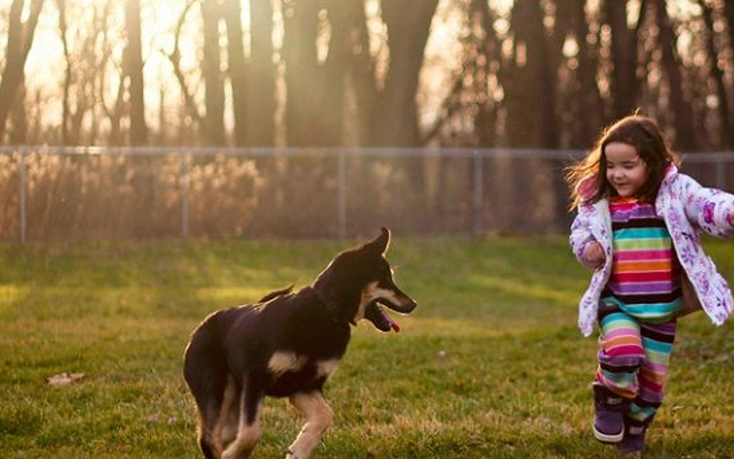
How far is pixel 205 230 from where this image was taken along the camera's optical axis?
20873 millimetres

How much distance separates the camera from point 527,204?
79.8ft

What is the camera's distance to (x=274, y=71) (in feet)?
84.7

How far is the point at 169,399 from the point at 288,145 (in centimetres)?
1941

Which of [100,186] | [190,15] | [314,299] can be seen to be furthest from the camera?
[190,15]

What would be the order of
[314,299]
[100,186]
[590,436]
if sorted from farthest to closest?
[100,186] > [590,436] > [314,299]

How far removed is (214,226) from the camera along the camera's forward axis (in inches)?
825

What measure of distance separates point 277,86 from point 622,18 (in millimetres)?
9118

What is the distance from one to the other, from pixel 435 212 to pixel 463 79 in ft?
45.3

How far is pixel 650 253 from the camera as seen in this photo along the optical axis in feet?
19.3

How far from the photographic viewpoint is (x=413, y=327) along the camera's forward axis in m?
12.7

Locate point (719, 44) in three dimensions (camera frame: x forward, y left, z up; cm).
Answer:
(3328, -1013, 530)

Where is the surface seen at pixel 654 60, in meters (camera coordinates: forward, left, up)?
(34.64, -8.58, 5.03)

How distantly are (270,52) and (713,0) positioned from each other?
43.4 feet

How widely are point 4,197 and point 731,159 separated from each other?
1567cm

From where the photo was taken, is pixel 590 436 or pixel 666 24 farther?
pixel 666 24

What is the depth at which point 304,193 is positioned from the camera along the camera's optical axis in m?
22.0

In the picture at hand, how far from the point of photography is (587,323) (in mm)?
5942

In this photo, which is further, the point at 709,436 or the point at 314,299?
the point at 709,436

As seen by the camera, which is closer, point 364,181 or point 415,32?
point 364,181

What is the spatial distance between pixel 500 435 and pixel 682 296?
136 centimetres

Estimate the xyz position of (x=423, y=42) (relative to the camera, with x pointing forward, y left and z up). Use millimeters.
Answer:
(27473, -1327, 4424)

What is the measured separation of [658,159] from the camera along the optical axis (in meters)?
6.02
